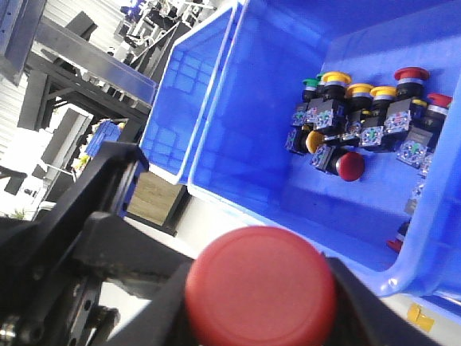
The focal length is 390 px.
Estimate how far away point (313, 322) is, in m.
0.091
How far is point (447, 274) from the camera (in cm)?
23.6
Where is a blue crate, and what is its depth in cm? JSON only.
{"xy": [173, 129], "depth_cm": 103.0}
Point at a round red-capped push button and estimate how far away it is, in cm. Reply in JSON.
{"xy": [260, 294], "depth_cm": 9.4}
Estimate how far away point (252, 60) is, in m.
0.601
